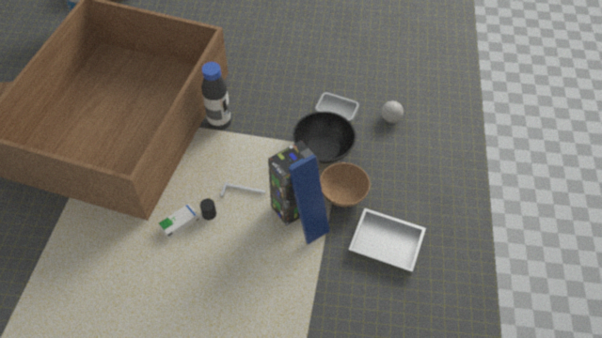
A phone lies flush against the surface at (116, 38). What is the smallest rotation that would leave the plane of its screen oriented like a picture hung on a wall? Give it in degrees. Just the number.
0

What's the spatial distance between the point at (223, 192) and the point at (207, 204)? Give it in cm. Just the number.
5

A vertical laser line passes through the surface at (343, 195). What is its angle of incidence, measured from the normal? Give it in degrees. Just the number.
0

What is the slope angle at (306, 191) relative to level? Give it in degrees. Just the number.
73

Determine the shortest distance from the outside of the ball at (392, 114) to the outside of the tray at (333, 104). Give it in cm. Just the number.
4

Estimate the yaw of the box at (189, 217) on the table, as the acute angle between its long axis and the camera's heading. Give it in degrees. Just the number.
49

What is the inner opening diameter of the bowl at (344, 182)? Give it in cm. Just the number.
8

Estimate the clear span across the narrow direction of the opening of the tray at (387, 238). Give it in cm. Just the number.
7

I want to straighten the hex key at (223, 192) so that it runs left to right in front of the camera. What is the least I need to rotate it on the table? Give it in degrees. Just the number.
12

